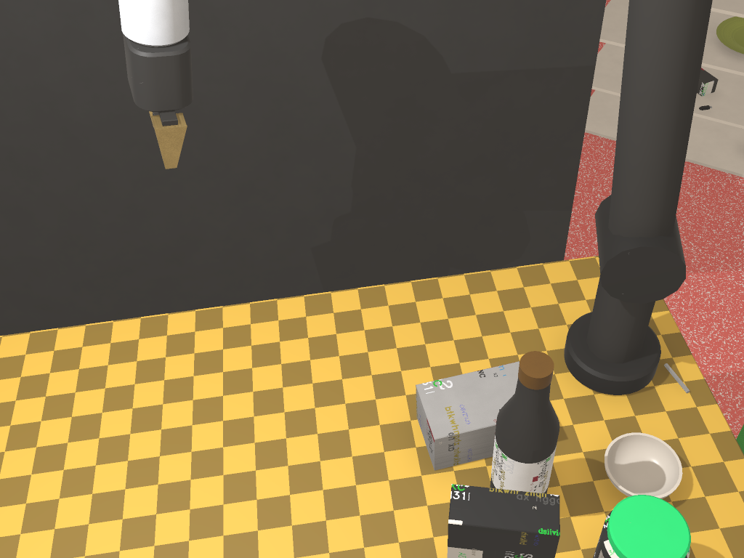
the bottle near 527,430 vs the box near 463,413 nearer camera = The bottle.
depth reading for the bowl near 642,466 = 89.0 cm.
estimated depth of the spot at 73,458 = 94.2 cm.
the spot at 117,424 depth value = 97.2 cm.
